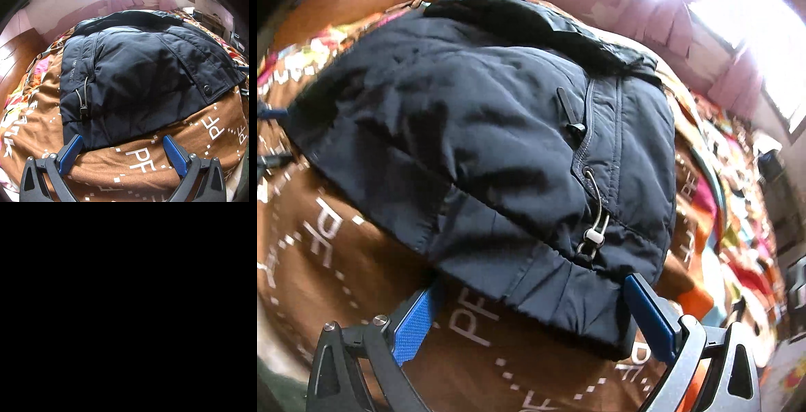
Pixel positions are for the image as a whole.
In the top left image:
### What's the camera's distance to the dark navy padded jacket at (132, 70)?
4.2 inches.

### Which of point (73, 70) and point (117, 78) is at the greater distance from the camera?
Point (73, 70).

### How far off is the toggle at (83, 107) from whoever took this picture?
4.4 inches.

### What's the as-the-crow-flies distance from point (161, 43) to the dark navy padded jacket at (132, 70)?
3.2 inches.

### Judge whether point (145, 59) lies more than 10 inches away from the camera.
No.

